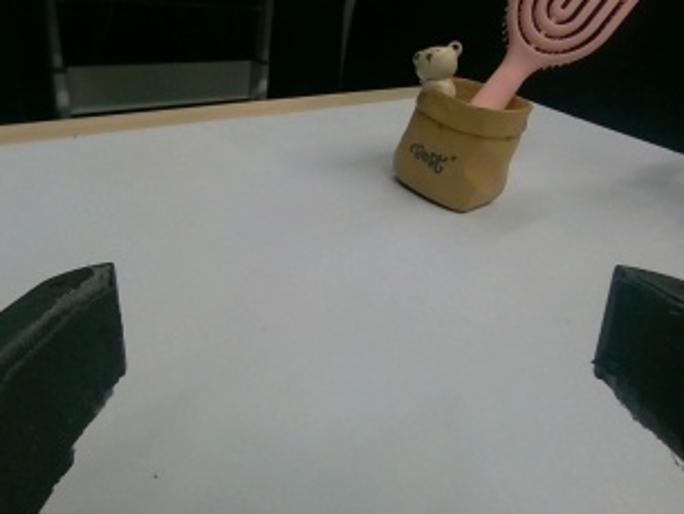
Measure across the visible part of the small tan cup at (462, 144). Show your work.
Physical size ≈ 7.4 cm
Edges: (409, 126), (508, 161)
Size in the image = sqrt((508 - 409)^2 + (161 - 126)^2) = 105 px
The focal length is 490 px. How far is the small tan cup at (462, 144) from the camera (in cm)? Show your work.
Depth = focal length * physical size / size in the image = 490 * 7.4 / 105 = 34.5 cm
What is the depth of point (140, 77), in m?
1.712
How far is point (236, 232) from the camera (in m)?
0.292
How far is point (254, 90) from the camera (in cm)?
204.0
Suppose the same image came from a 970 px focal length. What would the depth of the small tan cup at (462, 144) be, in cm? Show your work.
Depth = focal length * physical size / size in the image = 970 * 7.4 / 105 = 68.4 cm
